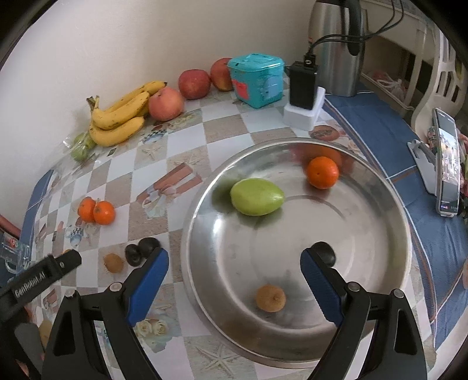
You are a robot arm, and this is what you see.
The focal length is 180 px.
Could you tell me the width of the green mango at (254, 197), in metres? roughly 0.037 metres
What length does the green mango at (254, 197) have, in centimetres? roughly 5.3 centimetres
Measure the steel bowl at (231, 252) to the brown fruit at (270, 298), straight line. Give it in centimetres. roughly 6.5 centimetres
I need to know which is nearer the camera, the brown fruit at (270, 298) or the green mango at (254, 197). the brown fruit
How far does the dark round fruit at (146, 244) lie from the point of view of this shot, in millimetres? roughly 180 millimetres
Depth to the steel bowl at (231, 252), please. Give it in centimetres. roughly 18.0 centimetres
